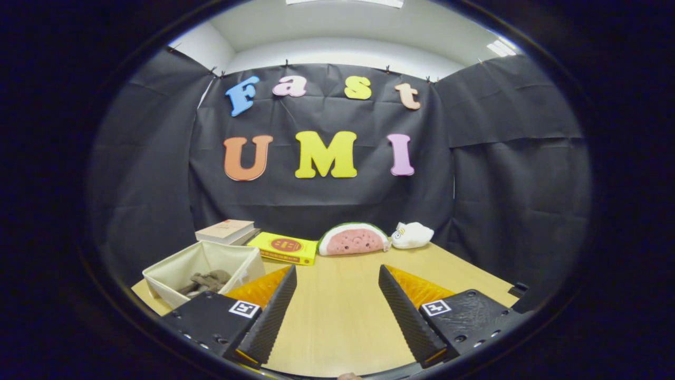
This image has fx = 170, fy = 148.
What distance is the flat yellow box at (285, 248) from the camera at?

It's roughly 598 millimeters from the lens.

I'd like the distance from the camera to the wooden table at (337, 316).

It's roughly 293 millimeters from the lens.

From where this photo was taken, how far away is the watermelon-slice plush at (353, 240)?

Somewhere near 654 millimeters.

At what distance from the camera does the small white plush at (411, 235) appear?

684 millimeters, roughly.

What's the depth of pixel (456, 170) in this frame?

That's 1051 millimeters.

